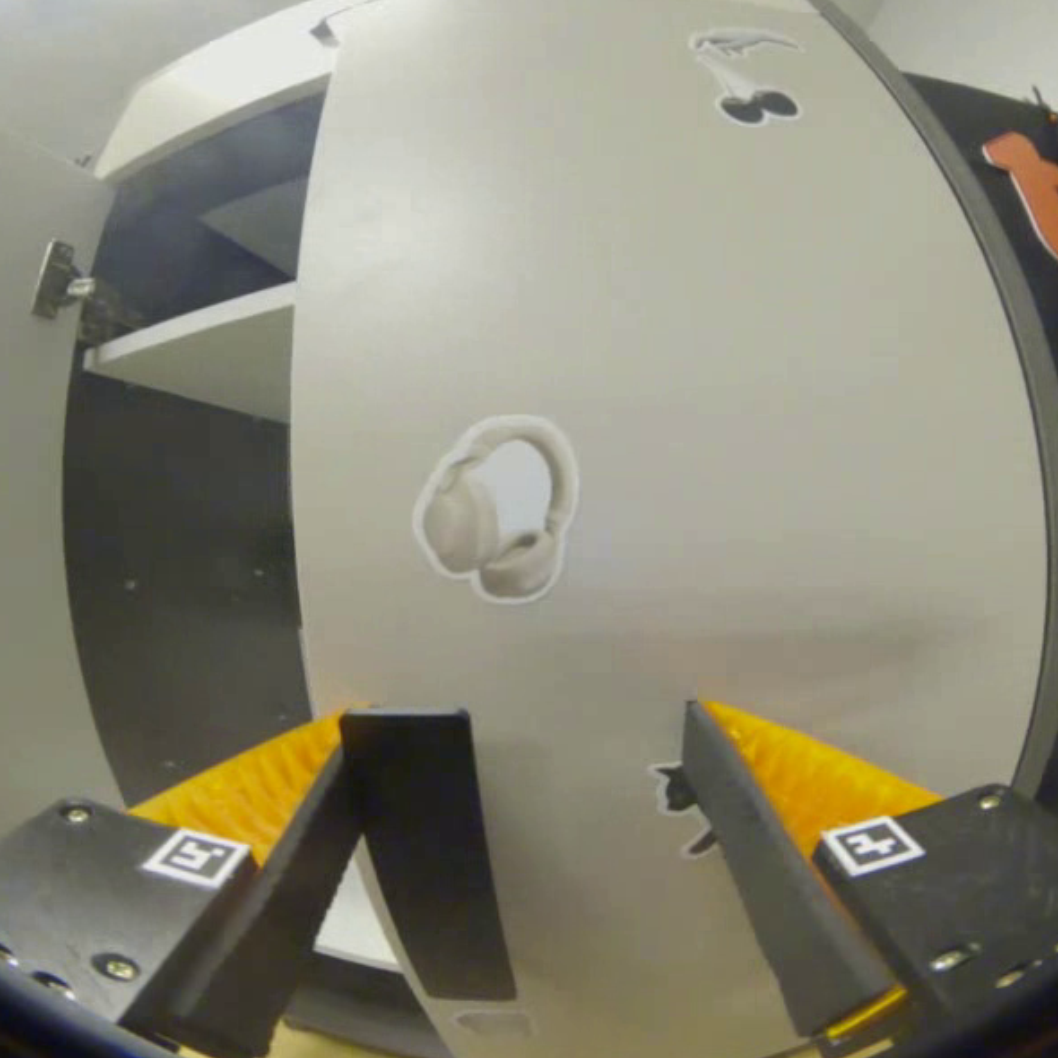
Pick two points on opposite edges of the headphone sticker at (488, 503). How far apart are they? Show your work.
Real size ~ 4.4 cm
Edge pixels: (423, 489), (568, 521)
Apparent size = sqrt((568 - 423)**2 + (521 - 489)**2) = 148 px
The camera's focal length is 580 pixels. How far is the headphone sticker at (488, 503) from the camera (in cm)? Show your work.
Depth = focal length * real size / apparent size = 580 * 4.4 / 148 = 17.2 cm
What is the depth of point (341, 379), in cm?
17.9
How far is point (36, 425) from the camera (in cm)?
25.6
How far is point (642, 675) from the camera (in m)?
0.152
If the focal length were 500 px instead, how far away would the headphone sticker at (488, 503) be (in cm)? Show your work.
Depth = focal length * real size / apparent size = 500 * 4.4 / 148 = 14.9 cm
